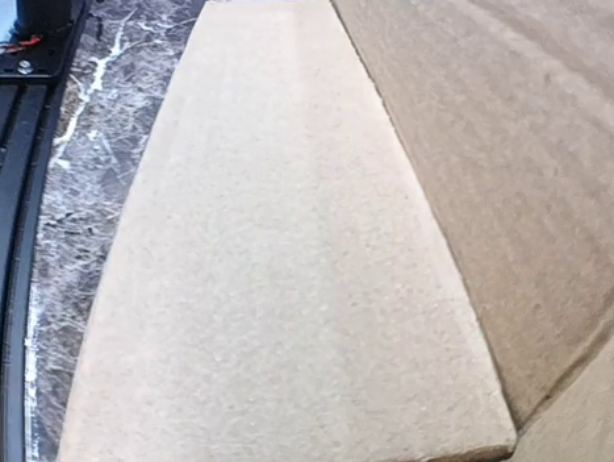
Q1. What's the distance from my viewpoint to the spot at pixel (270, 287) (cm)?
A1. 6.3 centimeters

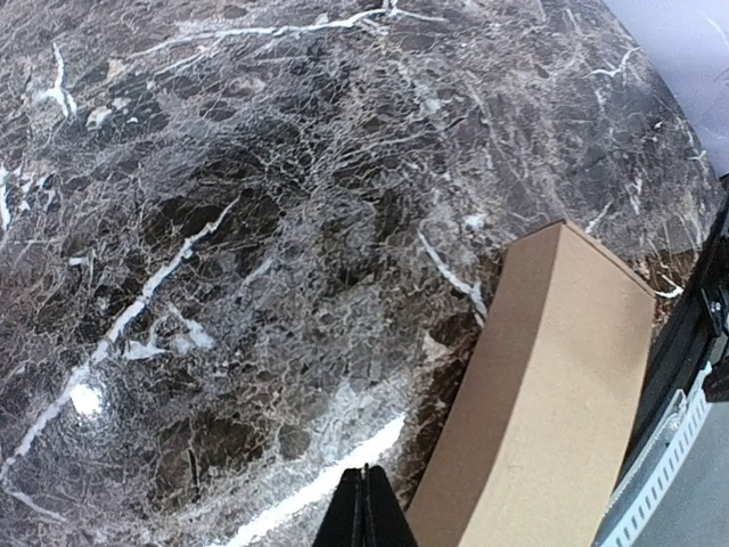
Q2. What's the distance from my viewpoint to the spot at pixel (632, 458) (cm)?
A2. 22.4 centimeters

